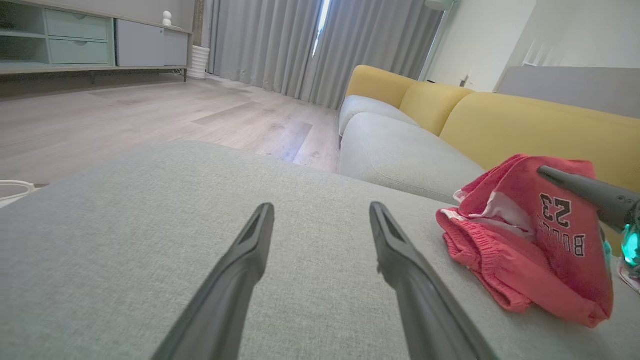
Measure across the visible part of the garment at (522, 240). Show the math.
Actual size ≈ 15.1 cm
Edge pixels: (509, 158), (532, 302)
Size in pixels = √((532 - 509)² + (302 - 158)²) = 146 px
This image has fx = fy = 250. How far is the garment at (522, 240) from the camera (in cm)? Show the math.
Distance = focal length × actual size / size in pixels = 250 × 15.1 / 146 = 25.9 cm
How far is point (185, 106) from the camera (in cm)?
184.7
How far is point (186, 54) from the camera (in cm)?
245.0
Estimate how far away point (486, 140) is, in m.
1.14
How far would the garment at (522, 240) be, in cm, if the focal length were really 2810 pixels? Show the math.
Distance = focal length × actual size / size in pixels = 2810 × 15.1 / 146 = 290.6 cm
